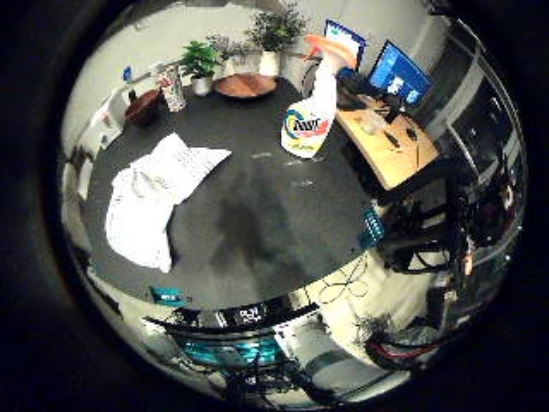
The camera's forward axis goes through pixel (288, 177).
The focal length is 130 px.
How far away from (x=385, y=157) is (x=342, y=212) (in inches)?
14.64

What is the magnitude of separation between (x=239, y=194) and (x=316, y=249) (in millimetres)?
206

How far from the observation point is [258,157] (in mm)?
334

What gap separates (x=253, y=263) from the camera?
21.0 cm

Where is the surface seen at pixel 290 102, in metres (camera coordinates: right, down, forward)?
(-0.004, -0.313, 0.512)

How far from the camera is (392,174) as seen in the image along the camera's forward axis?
1.425 feet

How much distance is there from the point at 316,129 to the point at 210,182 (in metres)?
0.274

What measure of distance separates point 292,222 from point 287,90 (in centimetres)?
60.9

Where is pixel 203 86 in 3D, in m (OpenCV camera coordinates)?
(-0.358, -0.356, 0.387)

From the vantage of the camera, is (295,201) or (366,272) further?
(366,272)

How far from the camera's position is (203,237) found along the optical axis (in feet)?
0.688

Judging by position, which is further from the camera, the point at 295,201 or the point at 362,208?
the point at 362,208

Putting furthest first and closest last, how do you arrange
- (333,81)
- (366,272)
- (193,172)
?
(366,272) > (193,172) > (333,81)

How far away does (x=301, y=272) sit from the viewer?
8.58 inches

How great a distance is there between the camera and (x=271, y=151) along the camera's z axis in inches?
13.88

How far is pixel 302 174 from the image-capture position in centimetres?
33.5

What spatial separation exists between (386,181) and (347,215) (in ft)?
0.821

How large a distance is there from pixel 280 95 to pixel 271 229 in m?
0.550

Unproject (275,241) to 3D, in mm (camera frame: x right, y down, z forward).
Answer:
(-33, 134, 241)

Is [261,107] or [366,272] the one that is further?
[366,272]

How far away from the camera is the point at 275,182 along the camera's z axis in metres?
0.308

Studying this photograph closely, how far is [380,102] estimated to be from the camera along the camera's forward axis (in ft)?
2.987

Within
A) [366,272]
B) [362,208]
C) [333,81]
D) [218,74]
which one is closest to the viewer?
[333,81]
